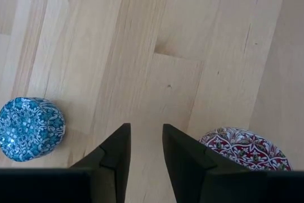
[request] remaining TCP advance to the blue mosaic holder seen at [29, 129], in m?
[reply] About 0.048 m.
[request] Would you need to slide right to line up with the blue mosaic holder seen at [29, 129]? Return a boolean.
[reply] False
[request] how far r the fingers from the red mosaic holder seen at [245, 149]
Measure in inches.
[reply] About 2.4 in.
